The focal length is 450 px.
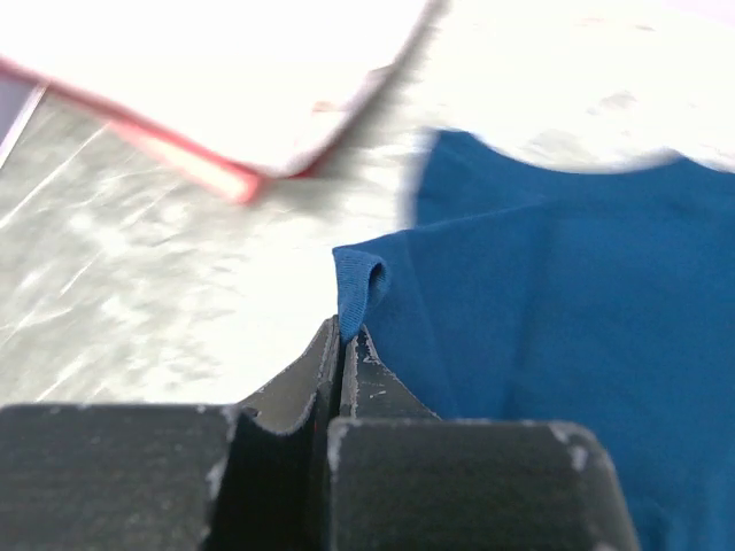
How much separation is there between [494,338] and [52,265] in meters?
0.320

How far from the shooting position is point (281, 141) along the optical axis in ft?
0.861

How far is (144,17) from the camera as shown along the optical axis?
316 mm

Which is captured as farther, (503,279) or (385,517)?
(503,279)

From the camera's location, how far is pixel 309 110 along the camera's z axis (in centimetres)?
27.6

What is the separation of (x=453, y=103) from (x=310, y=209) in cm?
12.6

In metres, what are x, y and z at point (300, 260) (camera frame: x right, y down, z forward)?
(-0.045, -0.013, 0.312)

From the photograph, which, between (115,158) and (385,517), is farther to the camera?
(115,158)

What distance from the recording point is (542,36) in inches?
12.53

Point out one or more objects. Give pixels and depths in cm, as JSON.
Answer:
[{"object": "blue cloth", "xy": [551, 299], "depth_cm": 28.2}]

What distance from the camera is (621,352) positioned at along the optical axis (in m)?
0.273

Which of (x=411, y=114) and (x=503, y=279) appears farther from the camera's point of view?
(x=411, y=114)

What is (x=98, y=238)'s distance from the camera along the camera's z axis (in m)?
0.330

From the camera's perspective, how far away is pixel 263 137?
25.9 centimetres

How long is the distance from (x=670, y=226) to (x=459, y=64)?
179 millimetres

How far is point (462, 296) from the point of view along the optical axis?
27.4 cm

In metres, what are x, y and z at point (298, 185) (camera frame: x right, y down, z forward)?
(-0.048, -0.066, 0.320)

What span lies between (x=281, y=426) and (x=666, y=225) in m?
0.305
